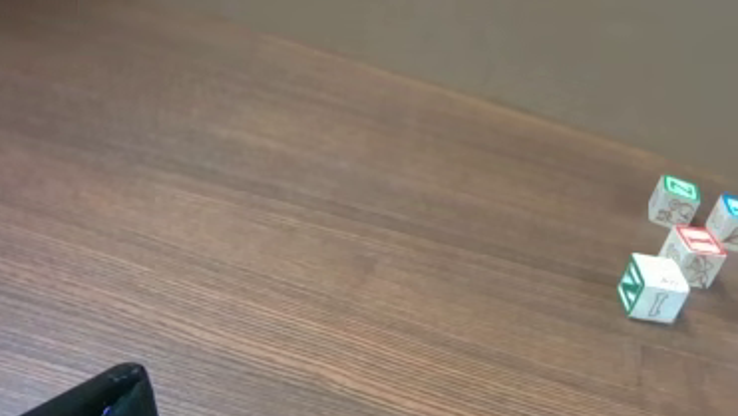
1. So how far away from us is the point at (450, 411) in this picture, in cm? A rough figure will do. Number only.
31
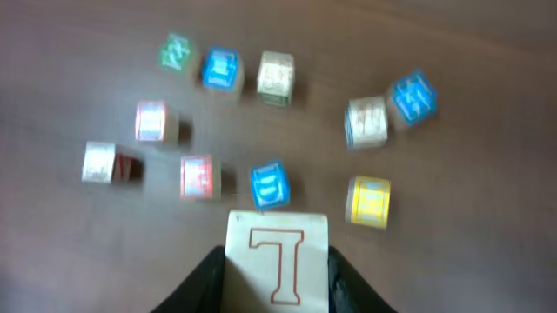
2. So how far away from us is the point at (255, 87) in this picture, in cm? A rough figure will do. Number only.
29
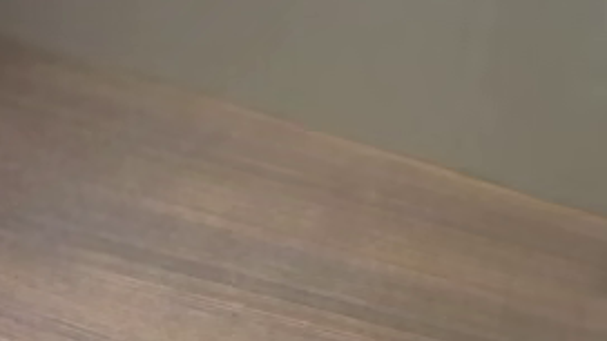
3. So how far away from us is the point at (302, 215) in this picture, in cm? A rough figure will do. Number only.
51
